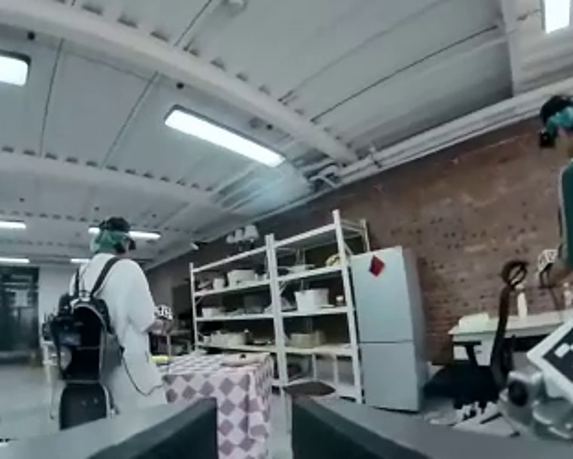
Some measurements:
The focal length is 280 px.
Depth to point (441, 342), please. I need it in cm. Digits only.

242.7

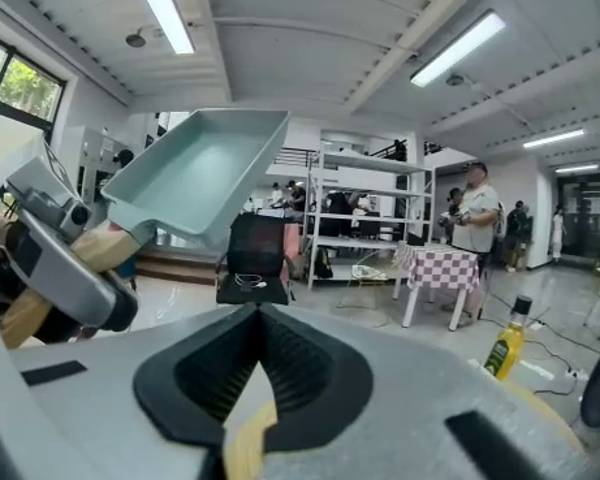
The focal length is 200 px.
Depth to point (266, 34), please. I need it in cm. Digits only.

143.5

